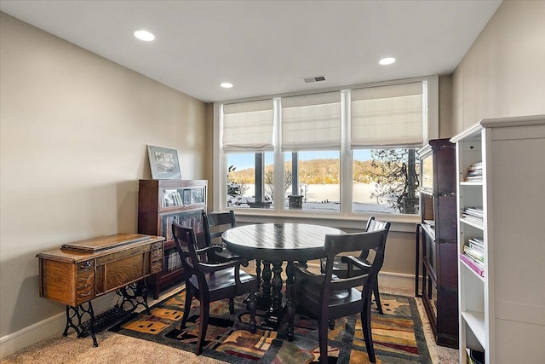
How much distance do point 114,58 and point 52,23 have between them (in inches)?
26.8

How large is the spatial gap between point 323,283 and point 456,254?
114cm

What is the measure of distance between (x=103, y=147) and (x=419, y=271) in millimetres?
3919

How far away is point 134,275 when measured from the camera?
9.04ft

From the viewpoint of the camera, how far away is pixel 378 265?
2.04m

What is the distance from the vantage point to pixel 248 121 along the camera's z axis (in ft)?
14.9

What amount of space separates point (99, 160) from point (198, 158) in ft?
5.73

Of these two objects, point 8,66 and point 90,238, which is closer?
point 8,66

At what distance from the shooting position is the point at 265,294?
9.53ft

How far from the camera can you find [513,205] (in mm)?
1437

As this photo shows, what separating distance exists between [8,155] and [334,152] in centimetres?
350

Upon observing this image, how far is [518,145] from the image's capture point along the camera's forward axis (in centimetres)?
144

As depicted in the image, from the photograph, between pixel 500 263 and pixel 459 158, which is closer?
pixel 500 263

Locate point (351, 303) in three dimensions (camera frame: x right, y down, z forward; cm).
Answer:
(56, 86, 204)

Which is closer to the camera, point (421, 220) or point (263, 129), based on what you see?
point (421, 220)

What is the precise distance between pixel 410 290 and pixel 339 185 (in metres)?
1.59

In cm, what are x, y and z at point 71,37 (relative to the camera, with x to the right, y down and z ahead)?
(-183, -131, 260)

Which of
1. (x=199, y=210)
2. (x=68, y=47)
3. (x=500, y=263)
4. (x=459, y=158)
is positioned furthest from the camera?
(x=199, y=210)

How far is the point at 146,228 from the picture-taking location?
3336 mm

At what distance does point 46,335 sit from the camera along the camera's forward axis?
2.46m

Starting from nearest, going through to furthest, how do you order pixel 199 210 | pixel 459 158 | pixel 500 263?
pixel 500 263 < pixel 459 158 < pixel 199 210

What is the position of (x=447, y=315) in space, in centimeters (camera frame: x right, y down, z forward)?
(140, 107, 229)

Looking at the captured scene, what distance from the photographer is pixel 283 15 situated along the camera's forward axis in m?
2.25
